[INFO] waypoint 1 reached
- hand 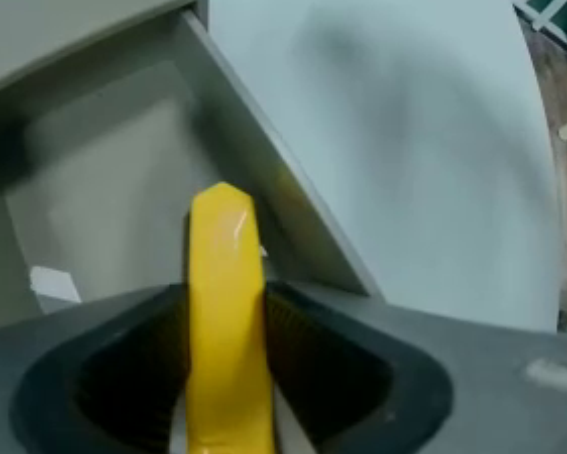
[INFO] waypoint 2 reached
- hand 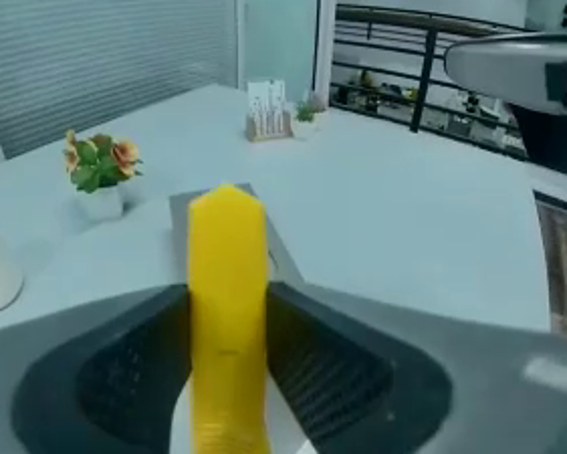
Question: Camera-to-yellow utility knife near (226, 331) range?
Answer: 11.1 centimeters

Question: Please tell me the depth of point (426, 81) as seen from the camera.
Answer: 189.4 centimeters

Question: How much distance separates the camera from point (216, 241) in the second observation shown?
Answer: 10.7 centimeters

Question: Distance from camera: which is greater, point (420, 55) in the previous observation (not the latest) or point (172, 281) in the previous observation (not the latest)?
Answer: point (420, 55) in the previous observation (not the latest)

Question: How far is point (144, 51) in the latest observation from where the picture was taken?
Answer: 85.1 centimeters

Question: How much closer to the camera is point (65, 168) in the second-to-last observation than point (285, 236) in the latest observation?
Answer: 34.1 centimeters

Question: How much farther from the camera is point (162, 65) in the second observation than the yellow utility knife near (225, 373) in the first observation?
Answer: 83.6 centimeters

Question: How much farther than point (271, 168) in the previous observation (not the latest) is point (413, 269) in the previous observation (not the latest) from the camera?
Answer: 4.6 centimeters

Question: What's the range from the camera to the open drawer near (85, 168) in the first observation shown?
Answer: 11.0 centimeters

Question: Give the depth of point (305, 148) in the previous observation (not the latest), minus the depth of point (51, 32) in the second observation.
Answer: -42.7 centimeters

